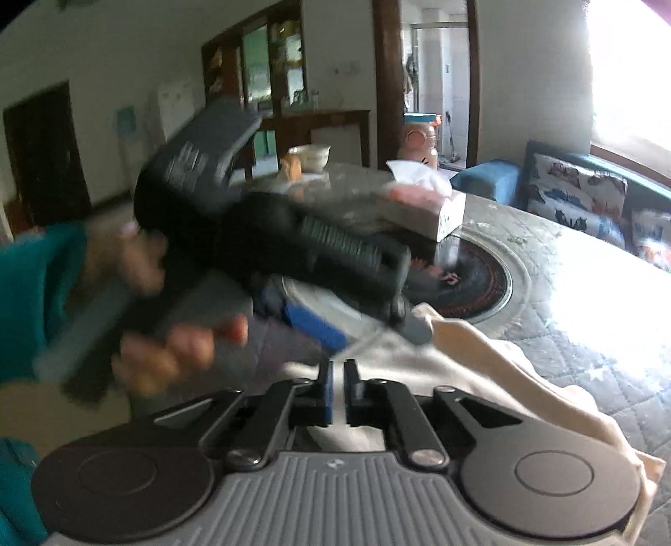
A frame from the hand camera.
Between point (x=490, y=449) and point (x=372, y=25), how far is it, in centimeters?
274.9 centimeters or so.
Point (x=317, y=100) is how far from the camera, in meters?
2.492 meters or so.
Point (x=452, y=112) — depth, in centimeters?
358.8 centimeters, roughly.
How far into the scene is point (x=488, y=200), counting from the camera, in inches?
Point (x=488, y=200) sits about 22.6 inches away.
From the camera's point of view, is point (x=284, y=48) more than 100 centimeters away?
Yes.
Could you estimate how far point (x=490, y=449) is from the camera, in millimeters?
It's 52 millimeters away.
